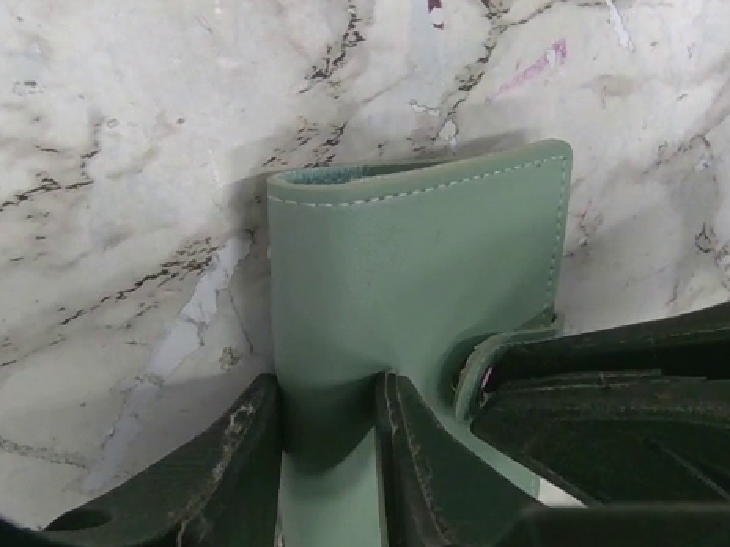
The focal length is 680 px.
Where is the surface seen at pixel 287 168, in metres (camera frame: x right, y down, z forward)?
(-0.015, -0.021, 0.136)

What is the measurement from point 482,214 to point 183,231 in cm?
6.0

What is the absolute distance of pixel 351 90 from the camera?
13.8 centimetres

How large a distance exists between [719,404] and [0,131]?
0.13 m

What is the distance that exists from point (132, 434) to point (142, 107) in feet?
0.21

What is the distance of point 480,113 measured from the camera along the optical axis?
6.18 inches

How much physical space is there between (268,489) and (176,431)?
35 millimetres

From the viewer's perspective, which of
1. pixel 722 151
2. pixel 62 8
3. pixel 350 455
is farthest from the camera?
pixel 722 151

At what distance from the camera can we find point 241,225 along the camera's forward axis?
135mm

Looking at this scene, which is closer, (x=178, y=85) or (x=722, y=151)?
(x=178, y=85)

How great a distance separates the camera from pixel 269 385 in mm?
133

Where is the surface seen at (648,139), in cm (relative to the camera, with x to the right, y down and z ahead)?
(8.0, -3.8, 19.2)

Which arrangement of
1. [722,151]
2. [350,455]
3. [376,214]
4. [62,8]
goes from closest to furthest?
1. [62,8]
2. [376,214]
3. [350,455]
4. [722,151]

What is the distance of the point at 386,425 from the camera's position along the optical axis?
0.12 meters

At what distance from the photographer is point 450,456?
0.10 m

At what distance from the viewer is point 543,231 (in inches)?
6.04

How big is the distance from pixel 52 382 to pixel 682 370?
12.4 centimetres

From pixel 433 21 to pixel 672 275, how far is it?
0.13 m

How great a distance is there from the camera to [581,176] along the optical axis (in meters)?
0.18

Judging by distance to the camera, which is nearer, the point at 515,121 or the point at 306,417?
the point at 306,417

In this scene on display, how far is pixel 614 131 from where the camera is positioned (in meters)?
0.18

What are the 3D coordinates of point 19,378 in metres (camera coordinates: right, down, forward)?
(-0.062, 0.019, 0.121)

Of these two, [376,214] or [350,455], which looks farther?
[350,455]
